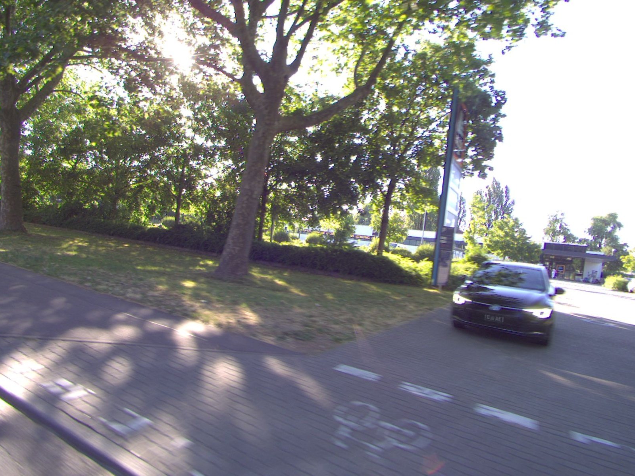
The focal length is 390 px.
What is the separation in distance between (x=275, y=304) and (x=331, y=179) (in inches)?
434

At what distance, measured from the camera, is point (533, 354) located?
21.7 feet

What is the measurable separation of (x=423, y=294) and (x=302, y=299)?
570cm

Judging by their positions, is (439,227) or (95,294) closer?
(95,294)

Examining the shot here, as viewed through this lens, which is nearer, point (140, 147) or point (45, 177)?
point (140, 147)

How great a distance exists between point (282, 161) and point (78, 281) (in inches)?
447

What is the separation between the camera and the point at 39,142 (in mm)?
29787

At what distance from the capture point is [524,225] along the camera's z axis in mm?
49652

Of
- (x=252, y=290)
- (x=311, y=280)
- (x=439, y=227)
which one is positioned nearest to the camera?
(x=252, y=290)

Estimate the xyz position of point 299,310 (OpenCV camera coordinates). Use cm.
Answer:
(-36, 136, 758)

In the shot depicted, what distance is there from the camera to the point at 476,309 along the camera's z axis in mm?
7552

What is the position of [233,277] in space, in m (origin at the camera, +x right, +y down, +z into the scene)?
(-2.34, 1.06, 10.82)

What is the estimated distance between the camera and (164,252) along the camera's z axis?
20.0m

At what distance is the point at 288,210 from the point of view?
21.2m

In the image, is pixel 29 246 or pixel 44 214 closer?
pixel 29 246

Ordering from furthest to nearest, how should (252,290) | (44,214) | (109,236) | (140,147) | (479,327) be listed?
(44,214) → (109,236) → (140,147) → (252,290) → (479,327)

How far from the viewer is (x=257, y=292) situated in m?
9.31

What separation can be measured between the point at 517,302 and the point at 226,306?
5.32m

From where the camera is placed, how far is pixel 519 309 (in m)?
7.23

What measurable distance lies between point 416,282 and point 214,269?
26.4 ft

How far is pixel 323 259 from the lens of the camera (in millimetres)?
17587

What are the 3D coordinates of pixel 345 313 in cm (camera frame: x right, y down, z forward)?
(56, 151, 805)

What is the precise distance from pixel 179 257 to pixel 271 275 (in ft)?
22.3
